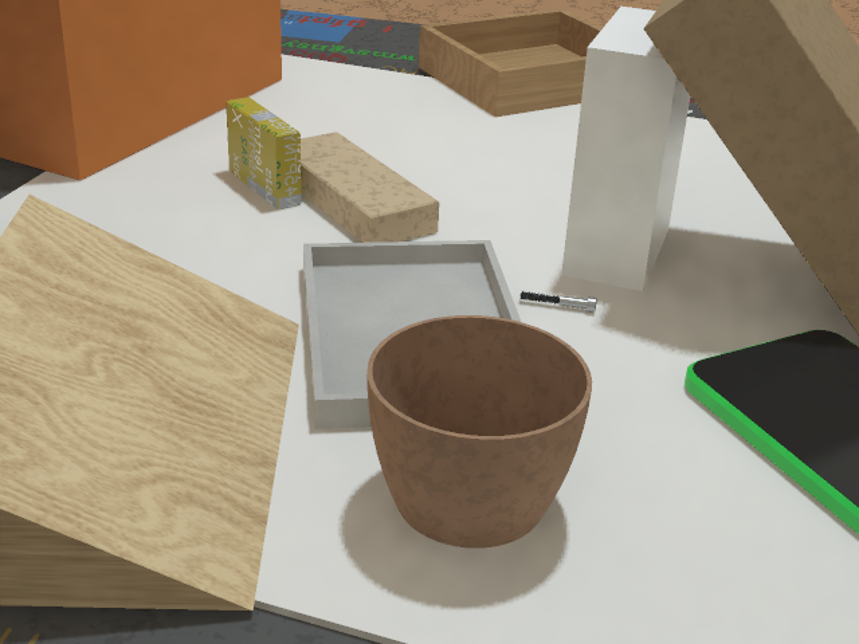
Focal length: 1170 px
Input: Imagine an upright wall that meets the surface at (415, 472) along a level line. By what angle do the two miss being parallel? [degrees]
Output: 9°
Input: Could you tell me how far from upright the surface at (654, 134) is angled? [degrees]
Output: 0°
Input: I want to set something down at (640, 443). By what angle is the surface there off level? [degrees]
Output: 0°
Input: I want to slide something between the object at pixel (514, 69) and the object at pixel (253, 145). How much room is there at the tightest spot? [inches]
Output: 6 inches
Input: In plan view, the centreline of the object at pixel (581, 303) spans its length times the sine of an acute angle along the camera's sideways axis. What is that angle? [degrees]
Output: 80°
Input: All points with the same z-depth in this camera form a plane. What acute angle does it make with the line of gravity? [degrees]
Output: 31°
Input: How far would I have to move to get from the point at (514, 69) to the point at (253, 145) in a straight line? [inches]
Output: 7 inches
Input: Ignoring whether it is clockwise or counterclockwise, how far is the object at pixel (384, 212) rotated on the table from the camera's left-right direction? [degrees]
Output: 57°
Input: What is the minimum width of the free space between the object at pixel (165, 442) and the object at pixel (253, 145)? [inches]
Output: 4 inches
